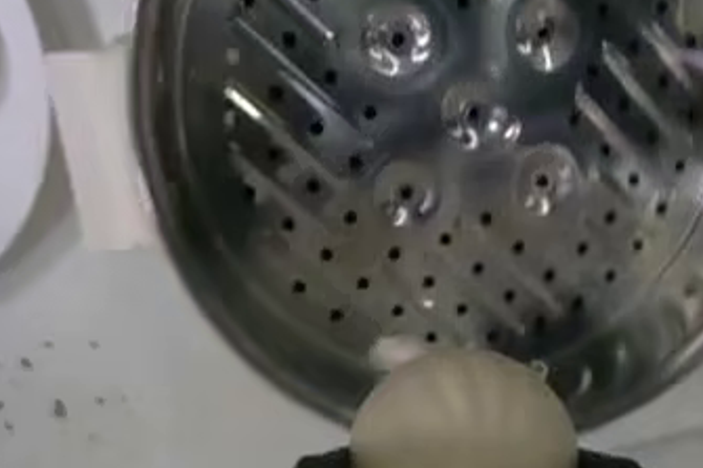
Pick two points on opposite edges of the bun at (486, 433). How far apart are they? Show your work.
Physical size ≈ 7.5 cm
Opposite edges: (349, 433), (576, 433)
Size in the image = 576 - 349 = 227 px
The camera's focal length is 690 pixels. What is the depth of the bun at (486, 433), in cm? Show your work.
Depth = focal length × physical size / size in the image = 690 × 7.5 / 227 = 22.8 cm
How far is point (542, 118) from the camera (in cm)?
34.6
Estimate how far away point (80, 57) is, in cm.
25.9
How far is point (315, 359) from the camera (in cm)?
33.1
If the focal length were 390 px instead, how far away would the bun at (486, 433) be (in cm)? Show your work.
Depth = focal length × physical size / size in the image = 390 × 7.5 / 227 = 12.9 cm
